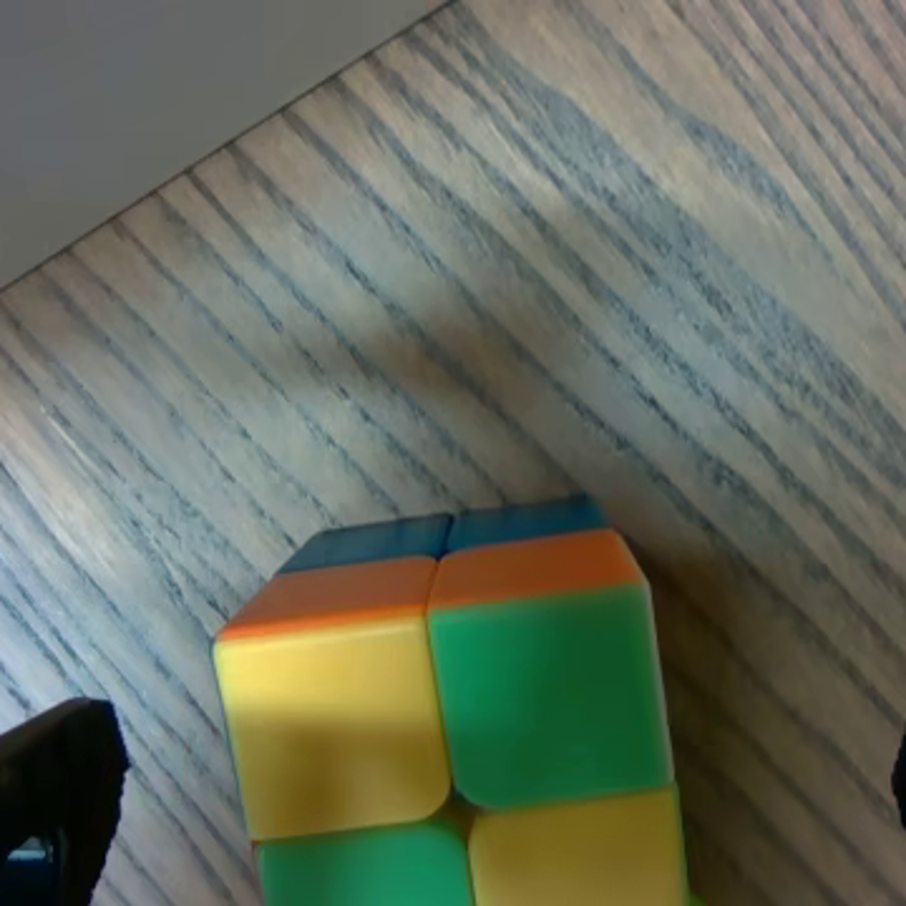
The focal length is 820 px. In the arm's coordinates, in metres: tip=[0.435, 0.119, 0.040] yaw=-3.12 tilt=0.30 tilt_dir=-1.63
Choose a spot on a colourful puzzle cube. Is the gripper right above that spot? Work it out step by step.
Colourful puzzle cube: pixel (436, 655)
Going straight down, the gripper lands at: (497, 749)
Error right in the image ~ -0.007 m
Error up in the image ~ 0.013 m
Image right, in the arm's axes = (cos(yaw), sin(yaw)) = (cos(-3.12), sin(-3.12)) = (-1.000, -0.022)
Image up, in the arm's axes = (-sin(yaw), cos(yaw)) = (0.022, -1.000)
Move = error right * image right + error up * image up = -0.007 * (-1.000, -0.022) + 0.013 * (0.022, -1.000) = (0.007, -0.013) m
Goal = tip + move = (0.435, 0.119) + (0.007, -0.013) = (0.442, 0.106) m
Distance to move = sqrt(0.007**2 + (-0.013)**2) = 0.015 m
Lined up (within 0.02 m)? 0.015 < 0.02, so yes
